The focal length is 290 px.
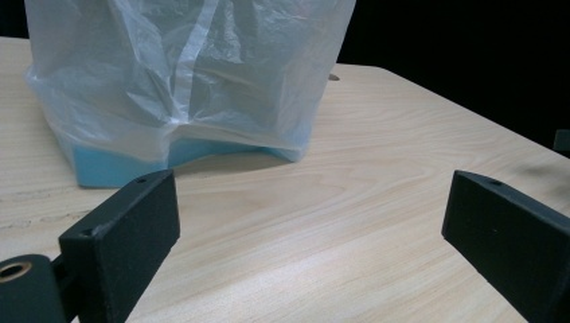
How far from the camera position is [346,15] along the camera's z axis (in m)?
0.22

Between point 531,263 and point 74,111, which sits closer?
point 531,263

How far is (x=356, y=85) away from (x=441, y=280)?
408mm

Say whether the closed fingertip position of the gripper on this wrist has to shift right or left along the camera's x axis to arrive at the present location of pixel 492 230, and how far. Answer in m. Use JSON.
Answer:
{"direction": "right", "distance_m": 0.046}

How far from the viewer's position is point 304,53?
0.21m

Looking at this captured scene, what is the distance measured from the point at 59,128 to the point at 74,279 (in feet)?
0.53

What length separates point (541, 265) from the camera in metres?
0.07

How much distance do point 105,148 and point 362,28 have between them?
1809 millimetres

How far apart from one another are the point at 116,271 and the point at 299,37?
0.596 feet

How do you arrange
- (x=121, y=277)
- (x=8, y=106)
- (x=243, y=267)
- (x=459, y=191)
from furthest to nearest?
1. (x=8, y=106)
2. (x=243, y=267)
3. (x=459, y=191)
4. (x=121, y=277)

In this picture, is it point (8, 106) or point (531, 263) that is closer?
point (531, 263)

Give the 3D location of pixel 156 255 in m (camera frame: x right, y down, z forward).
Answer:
(-0.034, 0.024, 0.076)

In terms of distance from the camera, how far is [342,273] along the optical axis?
18.1 centimetres

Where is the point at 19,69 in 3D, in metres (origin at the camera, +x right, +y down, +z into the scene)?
(-0.277, -0.096, 0.303)

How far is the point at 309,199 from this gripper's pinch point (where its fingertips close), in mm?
122

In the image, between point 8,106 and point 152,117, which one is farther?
point 8,106

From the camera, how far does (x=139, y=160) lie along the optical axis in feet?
0.64

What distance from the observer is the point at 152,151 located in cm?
18.9

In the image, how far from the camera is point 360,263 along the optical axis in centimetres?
19.1

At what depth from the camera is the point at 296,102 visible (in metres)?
0.23

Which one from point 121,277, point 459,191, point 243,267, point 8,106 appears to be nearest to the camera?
point 121,277

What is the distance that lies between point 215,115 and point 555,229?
177 mm

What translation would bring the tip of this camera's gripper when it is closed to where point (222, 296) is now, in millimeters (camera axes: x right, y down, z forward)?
(-42, 63, 38)

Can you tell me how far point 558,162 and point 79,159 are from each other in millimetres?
603

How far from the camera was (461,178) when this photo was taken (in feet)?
0.29

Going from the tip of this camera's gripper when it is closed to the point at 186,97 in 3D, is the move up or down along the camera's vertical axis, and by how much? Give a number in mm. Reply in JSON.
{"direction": "up", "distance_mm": 47}

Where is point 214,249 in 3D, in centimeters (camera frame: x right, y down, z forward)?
(-4.2, 5.2, 17.4)
